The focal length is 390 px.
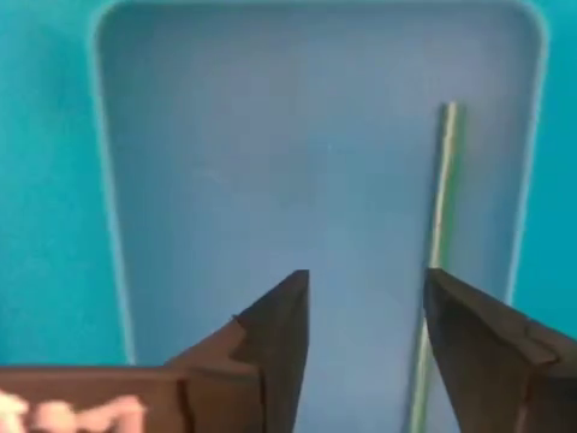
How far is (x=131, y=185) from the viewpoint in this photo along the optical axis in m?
0.167

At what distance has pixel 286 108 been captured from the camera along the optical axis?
0.484 ft

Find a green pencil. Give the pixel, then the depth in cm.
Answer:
[438,217], 14.5 cm

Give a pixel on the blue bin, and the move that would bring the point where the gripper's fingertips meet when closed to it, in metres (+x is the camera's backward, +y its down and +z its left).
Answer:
(183, 143), offset (-0.051, -0.048, 0.063)

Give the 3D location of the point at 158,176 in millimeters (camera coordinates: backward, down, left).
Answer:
(-164, -16, 52)

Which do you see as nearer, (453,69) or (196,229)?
(453,69)

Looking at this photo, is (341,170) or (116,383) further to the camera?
(341,170)

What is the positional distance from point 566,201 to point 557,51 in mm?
53

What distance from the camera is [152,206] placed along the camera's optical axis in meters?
0.167

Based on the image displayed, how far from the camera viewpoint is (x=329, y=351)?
16.9 centimetres

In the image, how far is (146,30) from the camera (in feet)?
0.496

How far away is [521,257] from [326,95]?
98 mm

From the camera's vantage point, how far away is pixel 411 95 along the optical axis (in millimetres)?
137

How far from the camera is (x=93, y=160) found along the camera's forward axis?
16.1 centimetres

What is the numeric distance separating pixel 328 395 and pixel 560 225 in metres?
0.120

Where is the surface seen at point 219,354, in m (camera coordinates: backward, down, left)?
(-0.062, 0.021, 0.011)

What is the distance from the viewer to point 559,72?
0.125m

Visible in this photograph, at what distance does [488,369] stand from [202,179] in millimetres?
125

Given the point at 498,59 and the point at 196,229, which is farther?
the point at 196,229
